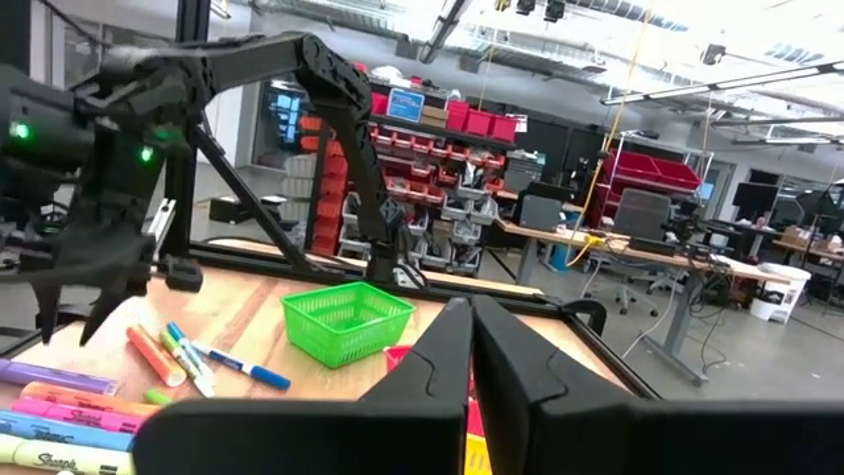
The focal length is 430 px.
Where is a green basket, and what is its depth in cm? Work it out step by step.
Location: (361, 330)
Endpoints: (289, 336), (414, 309)
Span in pixels = √((414 - 289)² + (336 - 309)²) = 128 px
Physical span ≈ 16.5 cm
Distance from the camera = focal length × physical span / span in pixels = 430 × 16.5 / 128 = 55.4 cm
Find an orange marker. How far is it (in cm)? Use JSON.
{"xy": [160, 358], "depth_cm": 44.0}
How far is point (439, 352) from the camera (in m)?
0.073
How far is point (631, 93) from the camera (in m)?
4.553
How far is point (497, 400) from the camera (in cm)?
7.7
